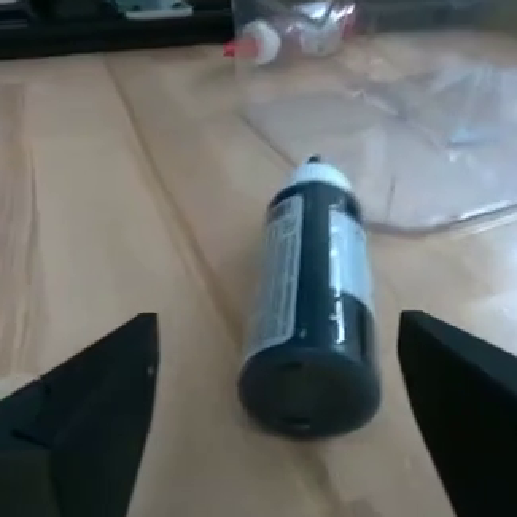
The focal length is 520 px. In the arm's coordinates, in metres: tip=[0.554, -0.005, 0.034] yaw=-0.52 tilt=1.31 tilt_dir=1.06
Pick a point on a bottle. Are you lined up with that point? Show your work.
Bottle: pixel (310, 369)
Where the gripper would land if lowered vertically: (288, 419)
Offset right in the picture ≈ 0.006 m
Offset up in the picture ≈ 0.004 m
Picture right, in the arm's axes = (cos(yaw), sin(yaw)) = (cos(-0.52), sin(-0.52)) = (0.868, -0.497)
Picture up, in the arm's axes = (-sin(yaw), cos(yaw)) = (0.497, 0.868)
Move = offset right · picture right + offset up · picture up = 0.006 · (0.868, -0.497) + 0.004 · (0.497, 0.868) = (0.007, 0.000) m
Target = tip + move = (0.554, -0.005) + (0.007, 0.000) = (0.561, -0.005) m
Distance to move = √(0.007² + 0.000²) = 0.007 m
Lined up (within 0.02 m)? 0.007 < 0.02, so yes
